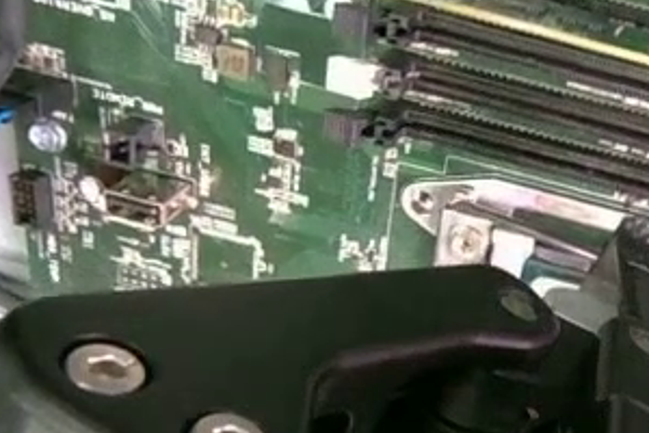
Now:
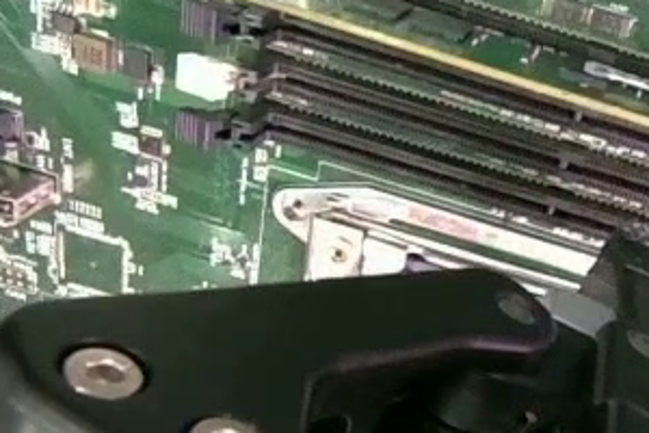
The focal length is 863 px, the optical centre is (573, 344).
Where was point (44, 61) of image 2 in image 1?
[186, 72]
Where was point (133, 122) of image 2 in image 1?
[268, 126]
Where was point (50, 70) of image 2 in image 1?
[191, 80]
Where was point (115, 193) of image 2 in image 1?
[248, 195]
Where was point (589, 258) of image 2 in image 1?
out of view
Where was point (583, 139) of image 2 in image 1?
out of view
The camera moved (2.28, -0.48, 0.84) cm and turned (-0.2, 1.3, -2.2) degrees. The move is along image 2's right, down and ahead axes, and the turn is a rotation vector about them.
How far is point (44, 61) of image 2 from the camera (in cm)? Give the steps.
Match in image 1: (186, 72)
Lens distortion: too large to triangulate
Depth by eye ~ 17.5 cm
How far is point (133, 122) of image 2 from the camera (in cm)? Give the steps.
Match in image 1: (268, 126)
Lens distortion: small
With the camera's turn undone = (268, 126) rotated by (0.2, -1.3, 2.2) degrees = (254, 109)
Parallax in x = 254 - 133 = 121 px
Pixels from centre = 254 - 573 = -319 px
Depth = (focal length * move right - pixels from centre * move ahead) / parallax = (863 * 2.28 - (-319) * 0.84) / 121 = (1967.64 - (-267.96)) / 121 = 2235.6 / 121 = 18.5 cm
